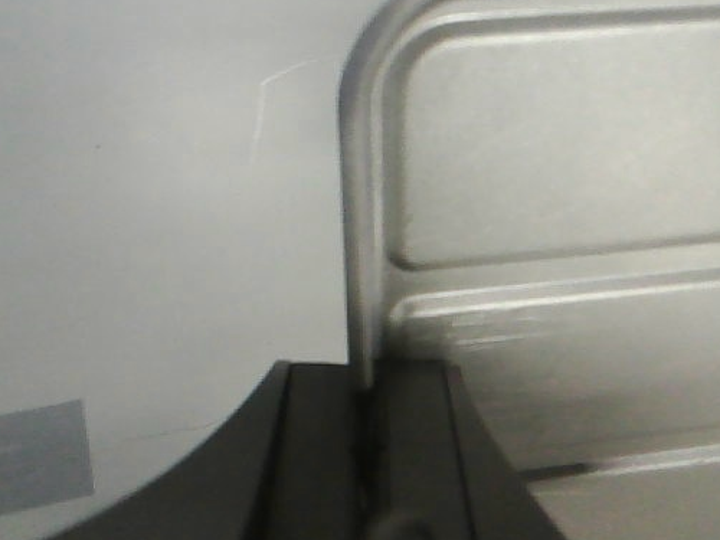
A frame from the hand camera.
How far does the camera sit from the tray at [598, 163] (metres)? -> 0.118 metres
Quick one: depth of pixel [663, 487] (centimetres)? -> 14.3 centimetres
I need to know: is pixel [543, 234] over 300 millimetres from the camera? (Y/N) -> N
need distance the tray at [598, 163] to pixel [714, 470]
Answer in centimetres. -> 7.2 centimetres
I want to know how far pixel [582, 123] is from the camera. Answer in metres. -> 0.116 metres
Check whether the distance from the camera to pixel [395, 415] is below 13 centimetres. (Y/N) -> Y
